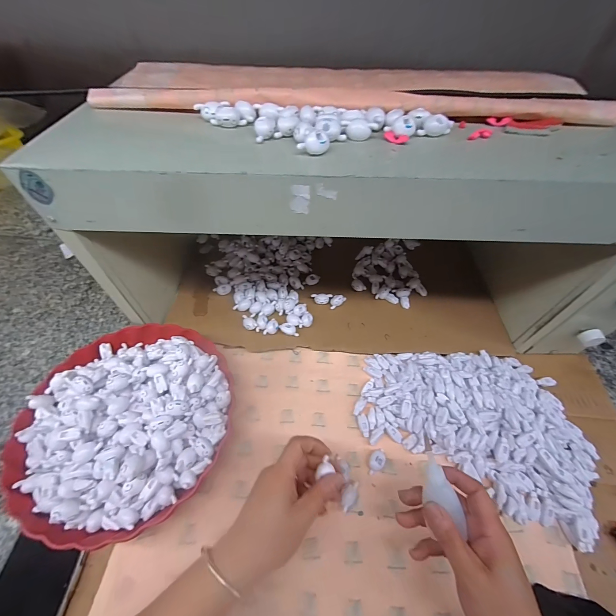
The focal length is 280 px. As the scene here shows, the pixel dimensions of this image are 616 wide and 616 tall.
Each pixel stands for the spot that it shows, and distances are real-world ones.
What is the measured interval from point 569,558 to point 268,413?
1.179 ft

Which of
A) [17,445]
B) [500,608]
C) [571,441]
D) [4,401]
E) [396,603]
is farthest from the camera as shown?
[4,401]

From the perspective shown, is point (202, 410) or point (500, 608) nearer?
point (500, 608)

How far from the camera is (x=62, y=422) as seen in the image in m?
0.310

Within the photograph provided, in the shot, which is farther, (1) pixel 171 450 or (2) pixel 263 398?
(2) pixel 263 398

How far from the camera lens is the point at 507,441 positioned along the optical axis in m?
0.338

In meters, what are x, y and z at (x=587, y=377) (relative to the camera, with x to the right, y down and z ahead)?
(0.412, 0.103, 0.418)

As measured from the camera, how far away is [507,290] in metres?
0.447

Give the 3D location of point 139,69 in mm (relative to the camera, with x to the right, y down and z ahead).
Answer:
(-221, -313, 372)

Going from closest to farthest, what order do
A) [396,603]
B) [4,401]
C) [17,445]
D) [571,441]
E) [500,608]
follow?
[500,608], [396,603], [17,445], [571,441], [4,401]

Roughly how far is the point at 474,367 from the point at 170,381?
0.416m

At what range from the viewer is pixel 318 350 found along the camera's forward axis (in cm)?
43.1

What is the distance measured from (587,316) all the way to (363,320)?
0.283 m

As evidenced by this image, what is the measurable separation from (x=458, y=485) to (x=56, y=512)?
383 mm

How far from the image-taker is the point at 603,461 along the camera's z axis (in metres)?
0.349

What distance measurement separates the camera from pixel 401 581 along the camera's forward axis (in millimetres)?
286

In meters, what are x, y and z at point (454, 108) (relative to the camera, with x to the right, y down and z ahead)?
(0.142, -0.194, 0.276)

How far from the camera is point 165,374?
0.355 metres

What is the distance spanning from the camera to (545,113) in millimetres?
273

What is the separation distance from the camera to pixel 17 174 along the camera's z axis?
23.3cm

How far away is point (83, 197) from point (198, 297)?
24.1 cm

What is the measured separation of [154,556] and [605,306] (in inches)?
22.84

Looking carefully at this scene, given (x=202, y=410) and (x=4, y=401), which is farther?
(x=4, y=401)
